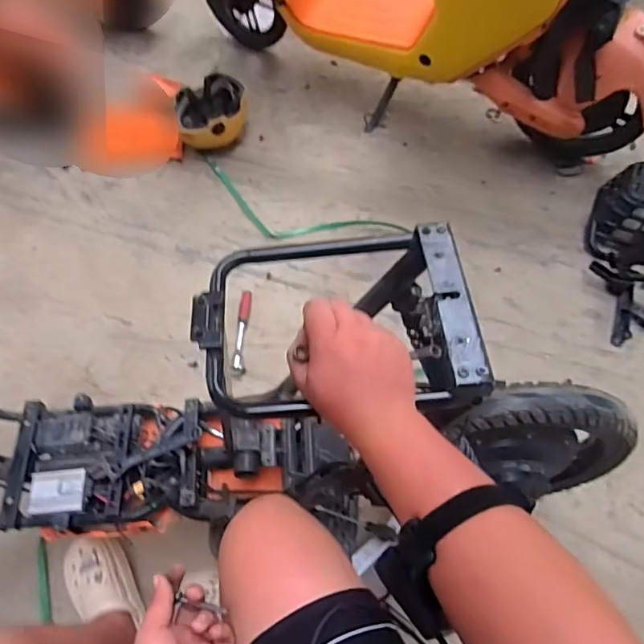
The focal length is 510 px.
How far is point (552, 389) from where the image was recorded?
0.74m

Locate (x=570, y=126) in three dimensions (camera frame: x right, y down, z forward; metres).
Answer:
(0.619, -0.487, 1.531)

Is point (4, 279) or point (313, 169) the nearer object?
point (4, 279)

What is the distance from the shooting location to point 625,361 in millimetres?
1304

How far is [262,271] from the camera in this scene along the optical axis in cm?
139.6

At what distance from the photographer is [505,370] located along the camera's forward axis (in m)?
1.29

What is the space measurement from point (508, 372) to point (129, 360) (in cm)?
91.6

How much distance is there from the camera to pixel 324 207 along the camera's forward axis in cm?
157.2

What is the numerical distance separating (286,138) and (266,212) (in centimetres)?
33.5

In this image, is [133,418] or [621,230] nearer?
[133,418]

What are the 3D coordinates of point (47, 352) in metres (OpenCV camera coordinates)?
(-0.707, 0.079, 1.225)

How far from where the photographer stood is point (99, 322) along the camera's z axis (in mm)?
1301

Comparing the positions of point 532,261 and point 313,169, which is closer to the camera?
point 532,261

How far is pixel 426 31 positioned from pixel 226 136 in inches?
23.92

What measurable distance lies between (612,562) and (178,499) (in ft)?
2.74

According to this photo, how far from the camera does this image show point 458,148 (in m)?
1.76

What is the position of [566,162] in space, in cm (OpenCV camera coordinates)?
(68.9, -44.5, 171.4)

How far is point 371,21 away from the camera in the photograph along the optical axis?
1.67 meters

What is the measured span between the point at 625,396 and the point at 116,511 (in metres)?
1.11

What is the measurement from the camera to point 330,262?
142.4 cm

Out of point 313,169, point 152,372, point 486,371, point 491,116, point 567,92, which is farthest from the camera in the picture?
point 491,116

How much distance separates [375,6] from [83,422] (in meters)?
1.45

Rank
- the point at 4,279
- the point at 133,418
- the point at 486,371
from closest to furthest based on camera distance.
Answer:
1. the point at 486,371
2. the point at 133,418
3. the point at 4,279
